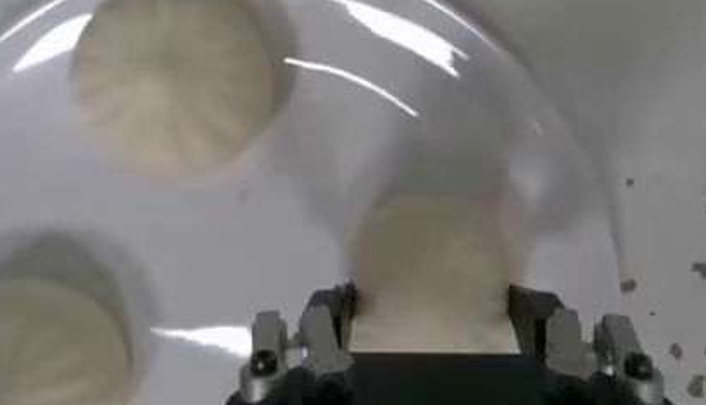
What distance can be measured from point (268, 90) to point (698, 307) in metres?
0.238

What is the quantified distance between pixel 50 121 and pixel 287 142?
102 mm

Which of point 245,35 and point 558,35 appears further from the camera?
point 558,35

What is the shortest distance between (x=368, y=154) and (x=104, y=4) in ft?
0.423

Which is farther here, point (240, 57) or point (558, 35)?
point (558, 35)

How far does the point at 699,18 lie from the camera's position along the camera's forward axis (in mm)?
269

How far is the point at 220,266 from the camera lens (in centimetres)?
27.1

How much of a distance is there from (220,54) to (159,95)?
30mm

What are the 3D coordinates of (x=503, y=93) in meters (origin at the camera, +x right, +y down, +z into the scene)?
(0.068, -0.049, 0.248)

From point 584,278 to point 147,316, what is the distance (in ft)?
0.667

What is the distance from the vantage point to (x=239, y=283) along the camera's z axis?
0.271 meters

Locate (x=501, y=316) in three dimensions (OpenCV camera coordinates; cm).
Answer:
(6.1, 4.7, 23.1)

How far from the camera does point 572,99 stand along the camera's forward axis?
0.271 m

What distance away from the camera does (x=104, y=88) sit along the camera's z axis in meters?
0.237

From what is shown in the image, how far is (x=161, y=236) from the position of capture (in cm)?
26.9

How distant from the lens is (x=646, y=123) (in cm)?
27.2

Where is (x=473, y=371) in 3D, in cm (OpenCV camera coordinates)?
(3.4, 4.7, 15.8)

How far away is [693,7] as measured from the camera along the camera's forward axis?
269mm

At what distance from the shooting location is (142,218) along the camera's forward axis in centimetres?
26.8

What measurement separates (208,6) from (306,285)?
13.2 centimetres

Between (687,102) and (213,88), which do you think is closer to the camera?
(213,88)
